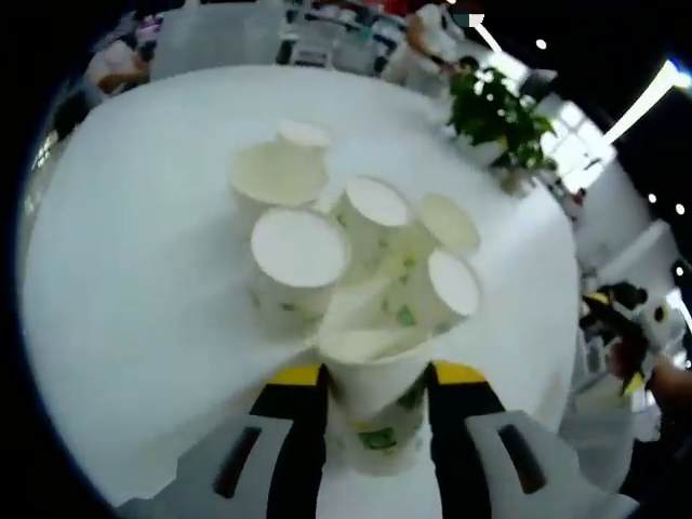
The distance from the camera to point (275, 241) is 108 millimeters.
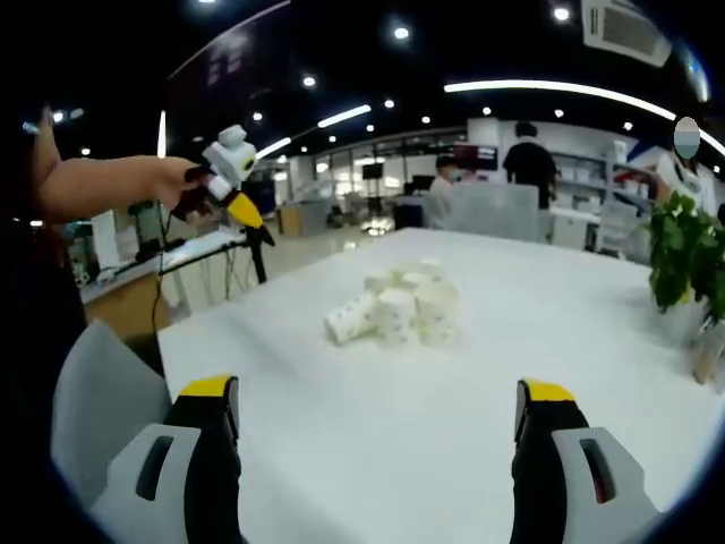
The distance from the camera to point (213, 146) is 259 millimeters.
